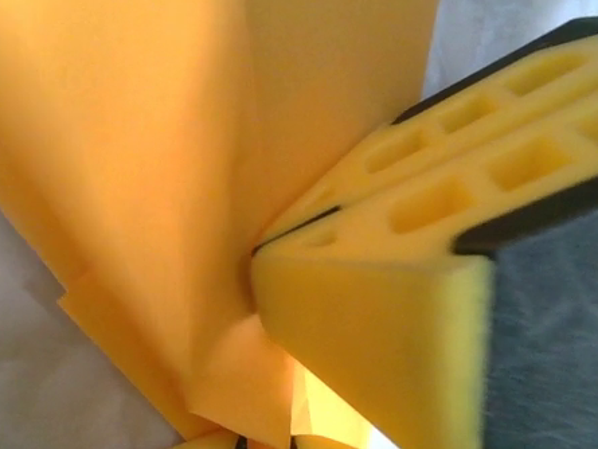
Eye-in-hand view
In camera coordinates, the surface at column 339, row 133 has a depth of 4 inches.
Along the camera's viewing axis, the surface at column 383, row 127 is 4 inches out.
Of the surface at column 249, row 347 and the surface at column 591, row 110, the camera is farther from the surface at column 249, row 347.
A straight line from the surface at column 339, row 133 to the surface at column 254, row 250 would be 1 inch long.
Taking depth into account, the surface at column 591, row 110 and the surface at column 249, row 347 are 2 inches apart.
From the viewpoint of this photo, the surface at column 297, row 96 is 4 inches away.
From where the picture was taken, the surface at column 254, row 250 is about 3 inches away.
